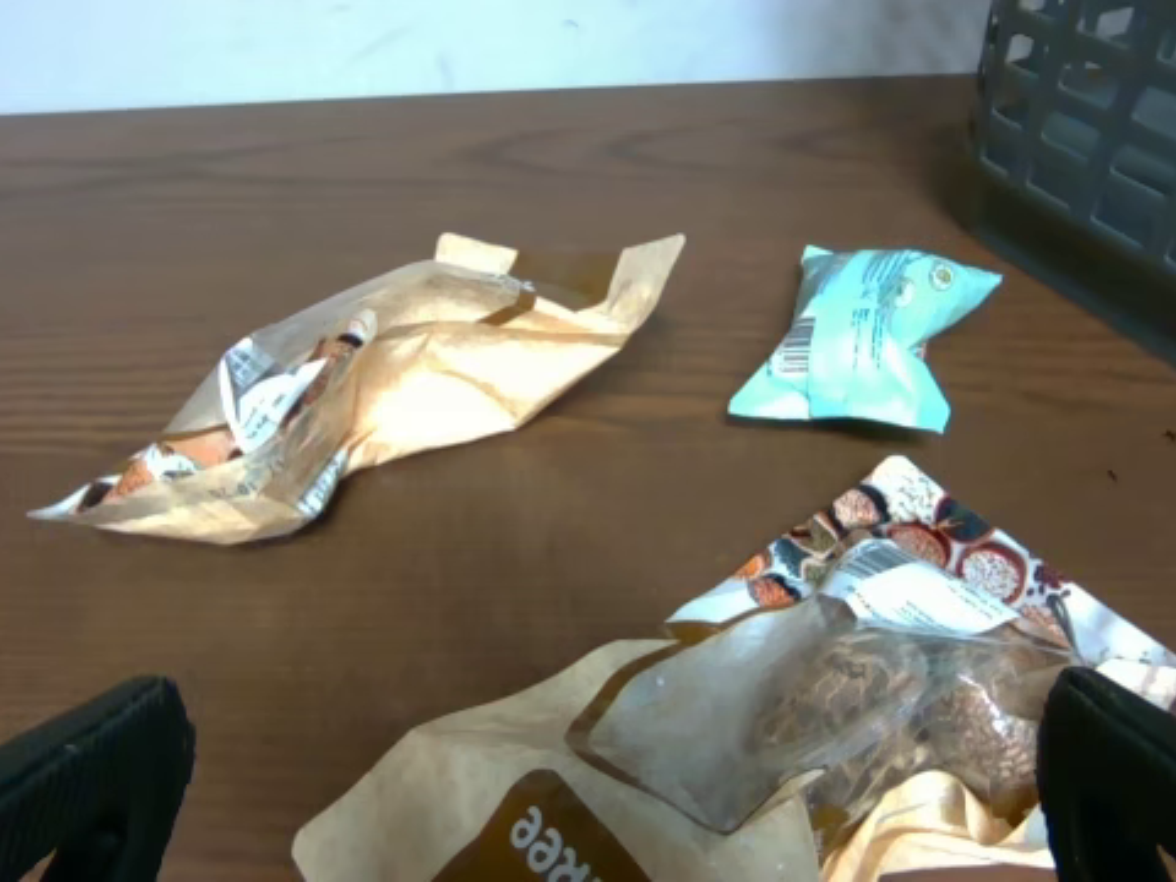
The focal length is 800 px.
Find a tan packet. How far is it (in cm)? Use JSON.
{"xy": [415, 366], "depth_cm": 28.8}
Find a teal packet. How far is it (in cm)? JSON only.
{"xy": [883, 297], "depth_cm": 30.3}
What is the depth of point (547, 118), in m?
0.531
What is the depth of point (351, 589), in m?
0.268
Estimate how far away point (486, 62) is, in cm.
55.4
